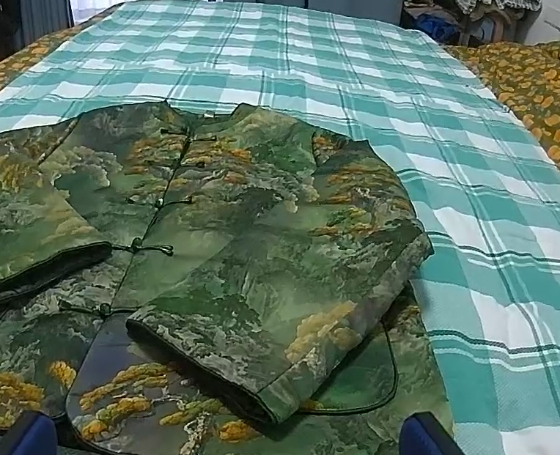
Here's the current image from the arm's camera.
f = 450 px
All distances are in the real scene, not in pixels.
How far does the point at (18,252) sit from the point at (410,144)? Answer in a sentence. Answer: The Euclidean distance from the point at (410,144) to the point at (18,252) measures 648 mm.
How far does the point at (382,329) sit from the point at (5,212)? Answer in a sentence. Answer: The Euclidean distance from the point at (5,212) to the point at (382,329) measures 355 mm.
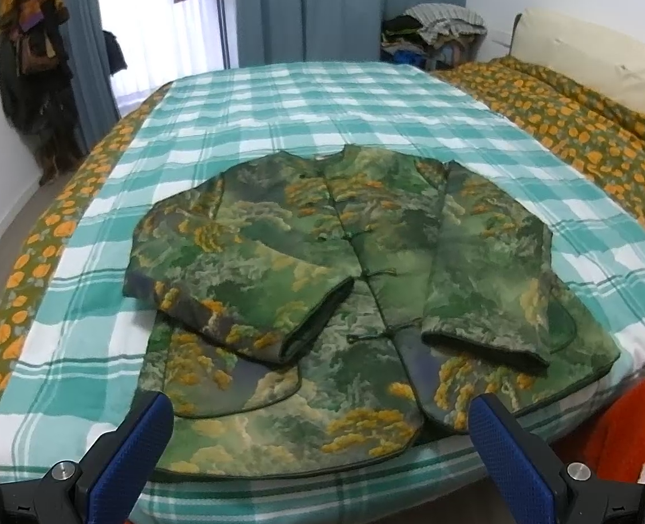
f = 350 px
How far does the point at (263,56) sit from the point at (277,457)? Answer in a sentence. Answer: The Euclidean distance from the point at (277,457) to the point at (263,56) measures 2597 mm.
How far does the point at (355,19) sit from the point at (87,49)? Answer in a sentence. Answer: The Euclidean distance from the point at (87,49) to the point at (355,19) measures 1809 mm.
